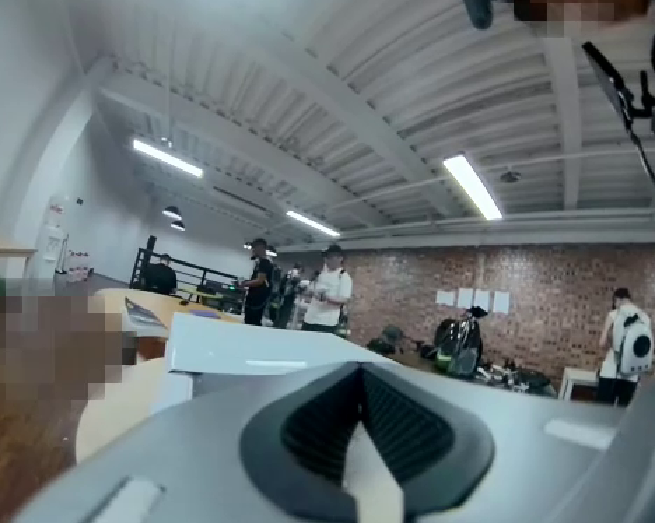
| closest between point (165, 200) and point (476, 105) | Point (476, 105). |
| closest between point (270, 120) and point (465, 252) | Point (270, 120). |
| closest between point (497, 196) and point (312, 248) | Point (497, 196). |
| viewer distance to point (536, 150) | 134 centimeters. |
